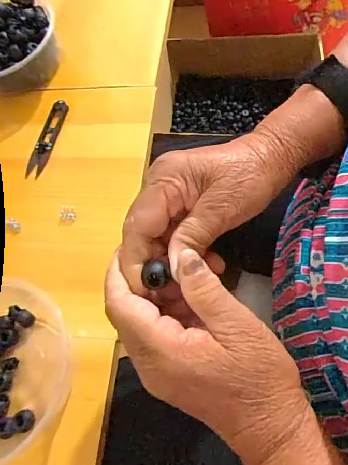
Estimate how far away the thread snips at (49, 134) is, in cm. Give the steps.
Edges: (61, 99), (27, 177)
Actual size ≈ 10.1 cm
Apparent size = √((61 − 27)² + (177 − 99)²) = 85 px
Focal length ≈ 380 px
Depth = focal length × actual size ÷ apparent size = 380 × 10.1 ÷ 85 = 45.2 cm
